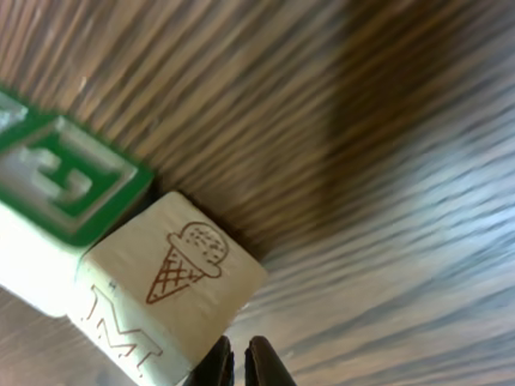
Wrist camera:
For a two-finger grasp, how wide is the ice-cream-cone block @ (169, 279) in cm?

3.7

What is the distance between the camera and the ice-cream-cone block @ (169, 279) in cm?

8.3

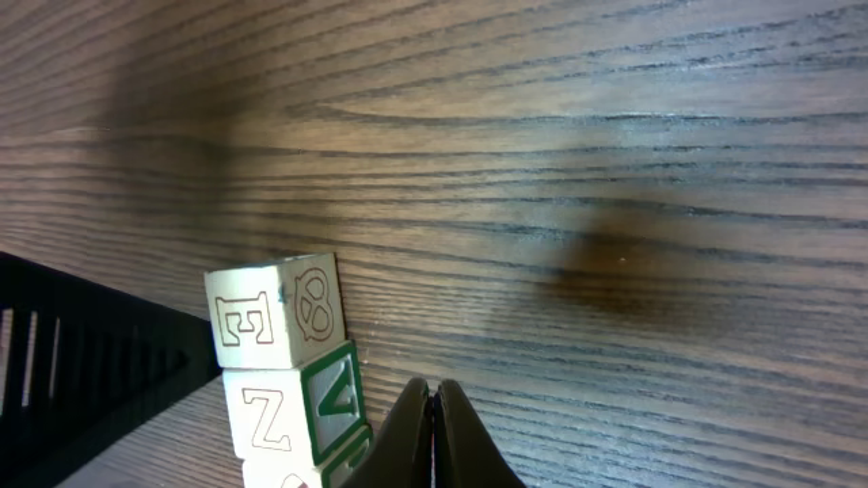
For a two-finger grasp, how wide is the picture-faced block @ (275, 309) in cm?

3.9

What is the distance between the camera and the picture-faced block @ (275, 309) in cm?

12.5

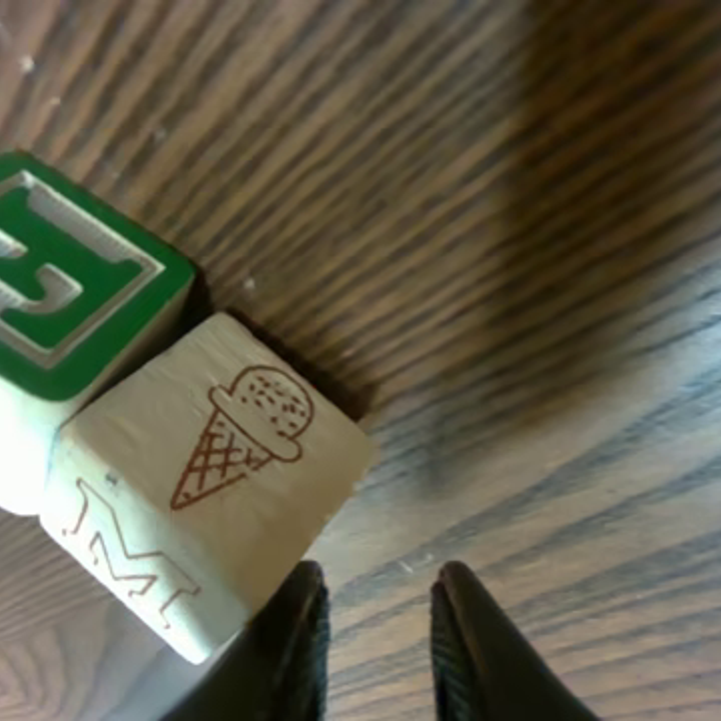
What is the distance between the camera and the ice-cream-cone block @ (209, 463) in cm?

7.7

